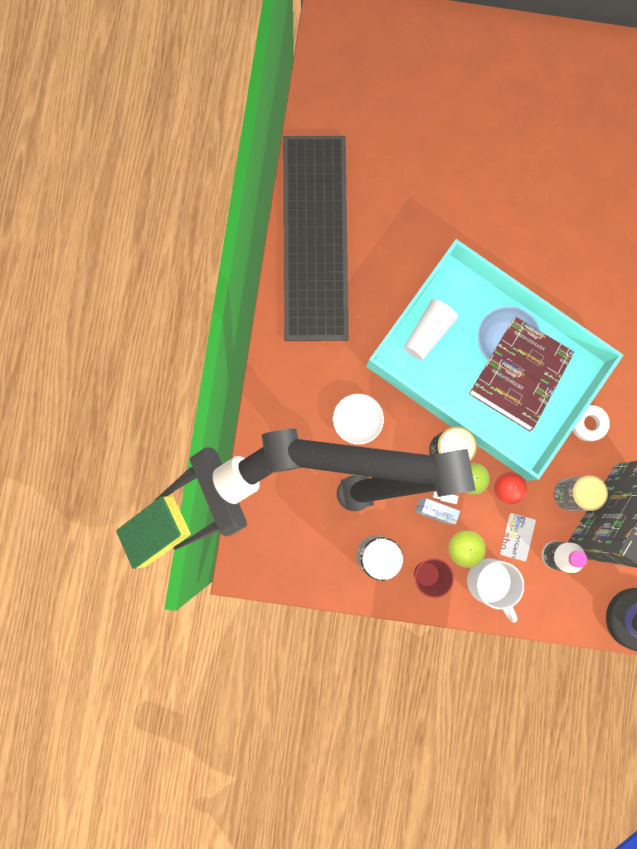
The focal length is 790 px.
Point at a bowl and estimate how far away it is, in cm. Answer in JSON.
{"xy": [358, 419], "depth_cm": 159.5}
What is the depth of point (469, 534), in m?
1.525
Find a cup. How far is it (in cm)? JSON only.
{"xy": [430, 328], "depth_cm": 155.8}
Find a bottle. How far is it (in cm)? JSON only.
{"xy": [564, 556], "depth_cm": 146.9}
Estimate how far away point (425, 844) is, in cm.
228.5
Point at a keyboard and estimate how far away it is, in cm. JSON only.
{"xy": [315, 239], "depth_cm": 162.3}
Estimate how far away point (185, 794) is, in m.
2.286
